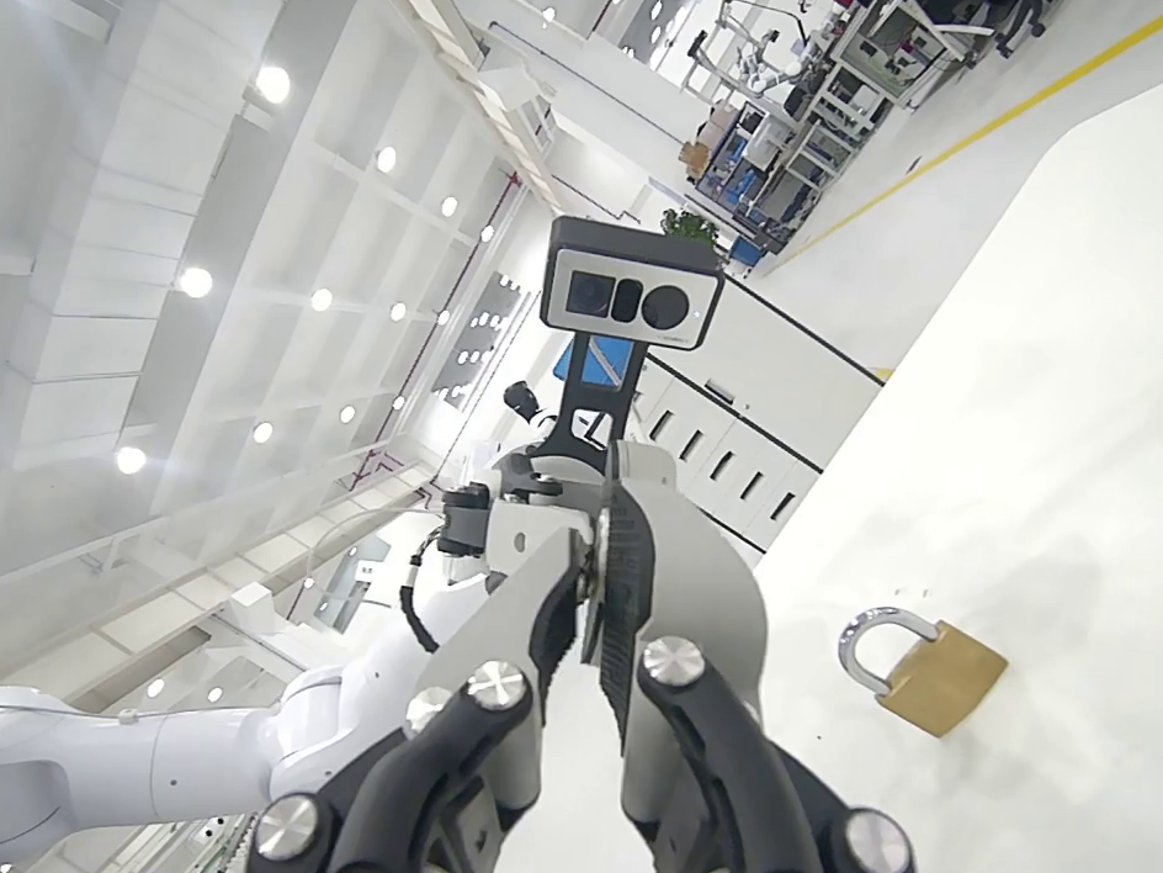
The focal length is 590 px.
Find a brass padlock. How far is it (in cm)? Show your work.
Position in the image: (940, 680)
Endpoints: (889, 710), (940, 622)
Apparent span = √((940 - 889)² + (710 - 622)²) = 102 px
Actual span ≈ 4.2 cm
Depth = focal length · actual span / apparent span = 590 · 4.2 / 102 = 24.3 cm
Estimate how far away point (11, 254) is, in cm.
262.6
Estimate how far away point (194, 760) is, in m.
0.453
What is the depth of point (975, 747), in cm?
22.3
